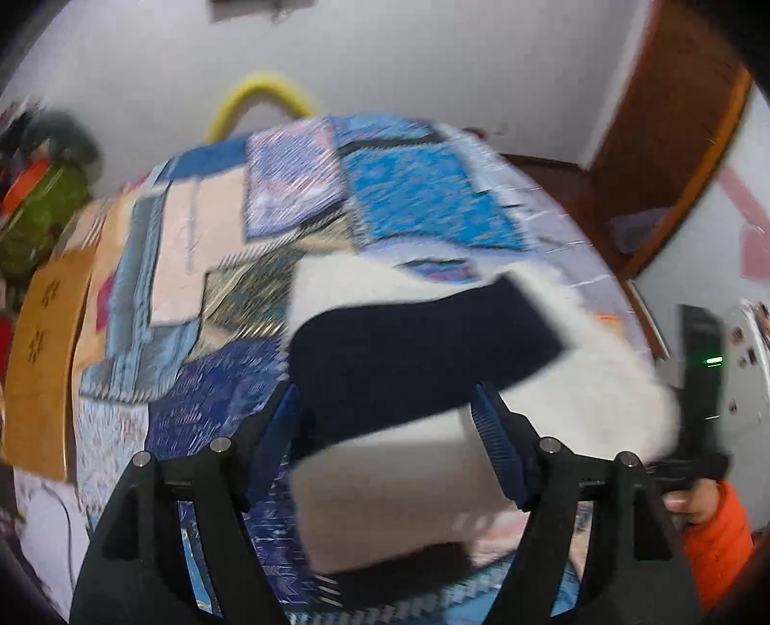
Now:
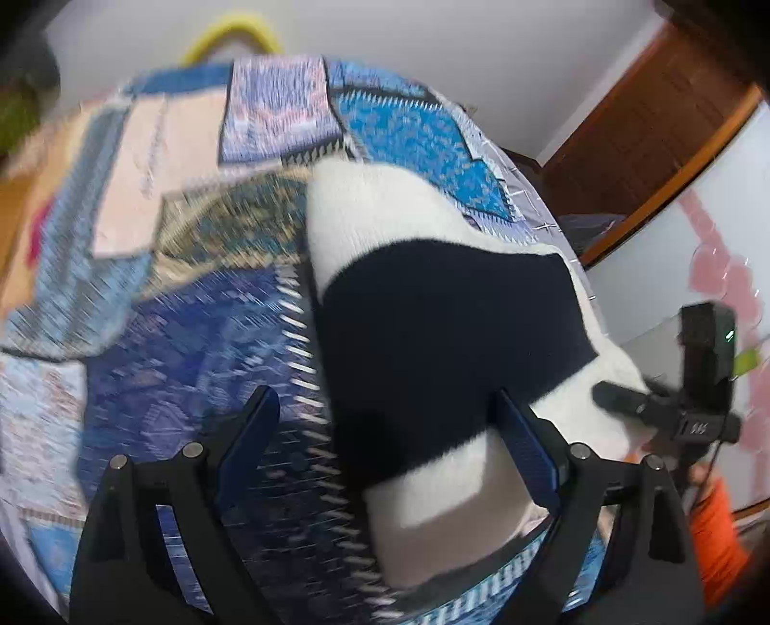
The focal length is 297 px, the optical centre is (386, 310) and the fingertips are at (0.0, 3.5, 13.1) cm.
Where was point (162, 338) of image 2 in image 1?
[201, 390]
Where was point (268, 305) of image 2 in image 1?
[269, 369]
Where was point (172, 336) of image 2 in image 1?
[207, 389]
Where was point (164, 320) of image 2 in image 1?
[203, 377]
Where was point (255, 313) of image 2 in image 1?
[261, 375]
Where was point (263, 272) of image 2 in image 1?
[270, 341]
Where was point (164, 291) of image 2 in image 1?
[204, 354]
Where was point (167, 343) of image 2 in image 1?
[204, 393]
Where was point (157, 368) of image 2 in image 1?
[197, 411]
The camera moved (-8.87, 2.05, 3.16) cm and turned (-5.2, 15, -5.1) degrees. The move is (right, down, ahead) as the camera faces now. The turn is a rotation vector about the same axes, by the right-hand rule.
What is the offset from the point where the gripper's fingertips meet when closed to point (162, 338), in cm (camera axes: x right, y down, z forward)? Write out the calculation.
Match in image 1: (201, 390)
Lens distortion: too large to triangulate
Estimated depth ≈ 15.2 cm
Right of the camera ≈ -14.5 cm
Down from the camera ≈ 1.8 cm
From the fingertips = (right, down, depth) - fingertips = (-14.5, 1.8, 15.2) - (0.0, 3.5, 13.1) = (-14.5, -1.7, 2.1) cm
Is that point where the fingertips would close? no
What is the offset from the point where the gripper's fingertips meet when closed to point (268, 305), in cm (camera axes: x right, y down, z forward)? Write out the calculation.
Match in image 1: (269, 369)
Lens distortion: small
With the camera's turn undone = (269, 369) rotated by (5.2, -15, 5.1) degrees = (164, 332)
Disparity in x = 164 - 268 = -104 px
Pixels from centre = 164 - 386 = -222 px
Depth = (focal length × move right - pixels from centre × move ahead) / disparity = (297 × (-8.87) - (-222) × 3.16) / (-104) = (-2634.39 - (-701.52)) / (-104) = -1932.87 / (-104) = 18.6 cm
Right of the camera ≈ -7.8 cm
Down from the camera ≈ -0.4 cm
From the fingertips = (right, down, depth) - fingertips = (-7.8, -0.4, 18.6) - (0.0, 3.5, 13.1) = (-7.8, -3.9, 5.5) cm
Is that point where the fingertips would close? no
